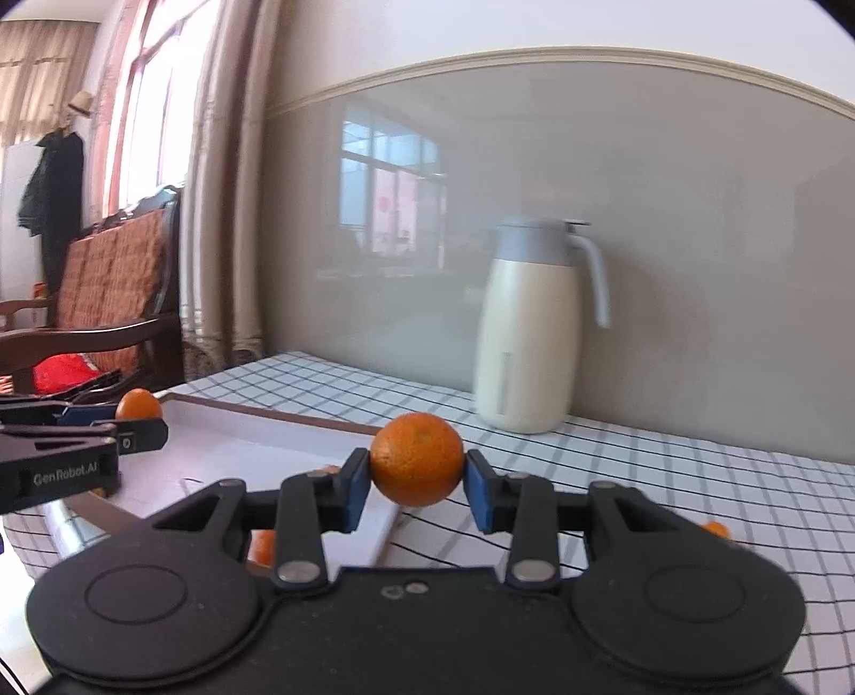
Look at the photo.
**Question:** In a depth map where nearer surfaces are rendered brighter, which of the small orange @ 417,454 or the cream thermos jug would appear brighter?
**Answer:** the small orange

**Question:** With only the camera's flash as light, would the cream thermos jug receive more flash light than the small orange @ 417,454?
**Answer:** no

